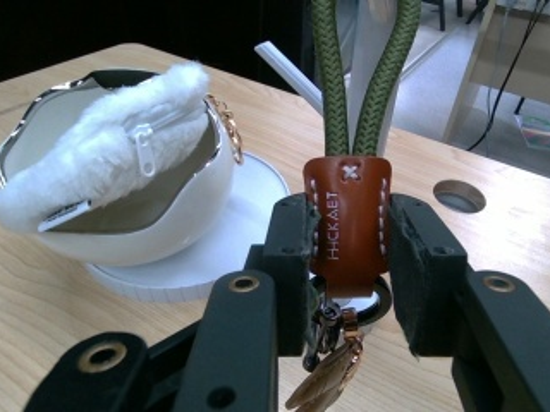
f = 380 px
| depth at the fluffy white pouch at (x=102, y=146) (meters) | 0.17 |
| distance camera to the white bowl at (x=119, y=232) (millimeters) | 202 |
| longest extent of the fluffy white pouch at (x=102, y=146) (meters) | 0.11 |
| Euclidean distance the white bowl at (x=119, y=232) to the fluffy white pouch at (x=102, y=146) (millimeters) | 55 |
